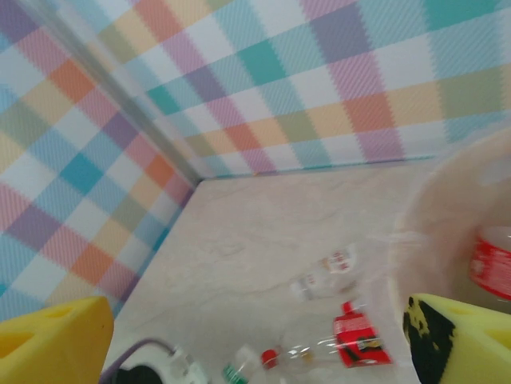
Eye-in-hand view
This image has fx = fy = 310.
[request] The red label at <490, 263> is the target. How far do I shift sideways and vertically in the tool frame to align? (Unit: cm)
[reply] Right: 21.3 cm, down: 10.8 cm
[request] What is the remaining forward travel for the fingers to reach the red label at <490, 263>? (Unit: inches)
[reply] 6.2 in
